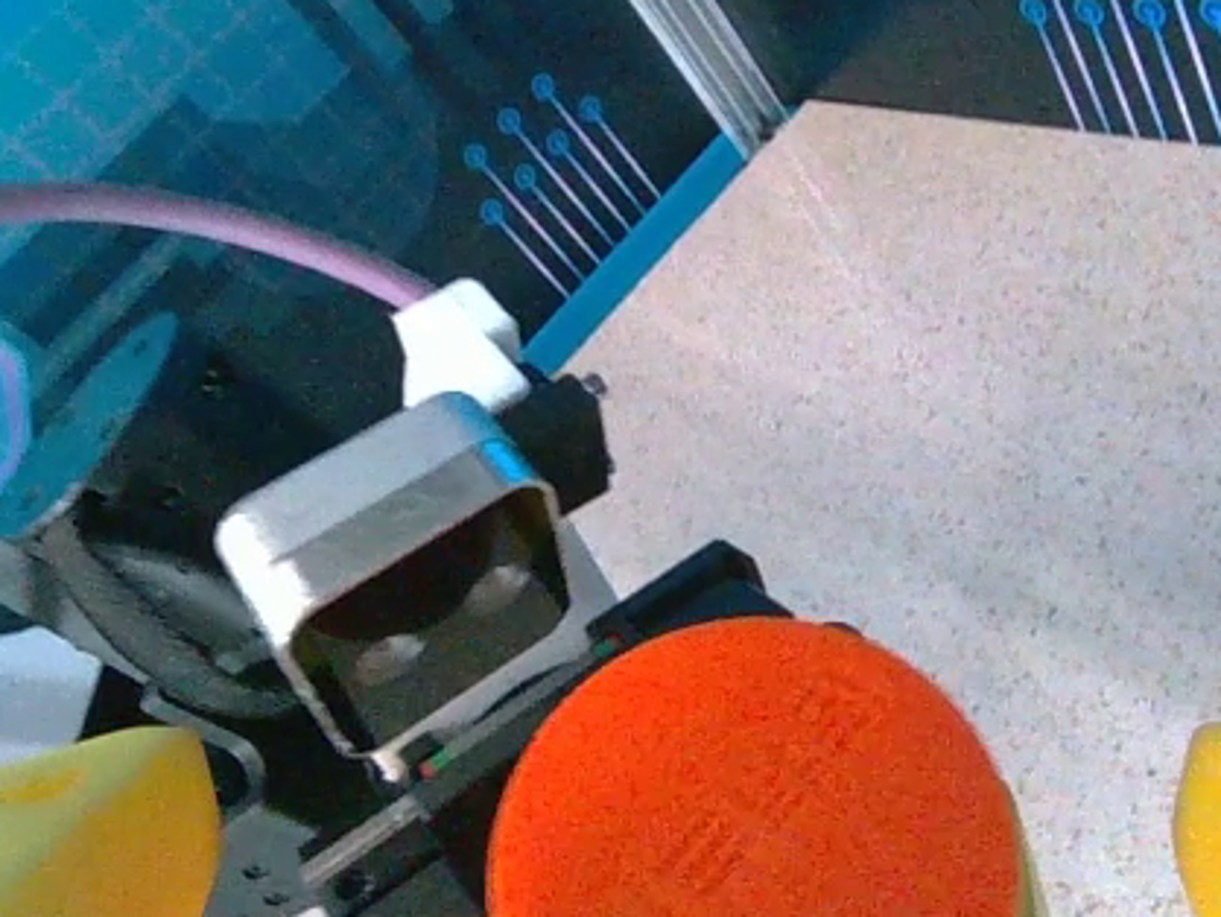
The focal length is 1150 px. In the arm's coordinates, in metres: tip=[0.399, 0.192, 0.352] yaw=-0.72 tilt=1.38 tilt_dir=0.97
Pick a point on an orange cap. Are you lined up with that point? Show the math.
Orange cap: at (760, 851)
Going straight down, the gripper lands at: (782, 862)
Error right in the image ≈ -0.001 m
Error up in the image ≈ 0.002 m
Image right, in the arm's axes = (cos(yaw), sin(yaw)) = (cos(-0.72), sin(-0.72)) = (0.752, -0.659)
Image up, in the arm's axes = (-sin(yaw), cos(yaw)) = (0.659, 0.752)
Move = error right × image right + error up × image up = -0.001 × (0.752, -0.659) + 0.002 × (0.659, 0.752) = (0.001, 0.002) m
Goal = tip + move = (0.399, 0.192) + (0.001, 0.002) = (0.400, 0.194) m
Distance to move = √(0.001² + 0.002²) = 0.002 m
Lined up (within 0.02 m)? 0.002 < 0.02, so yes
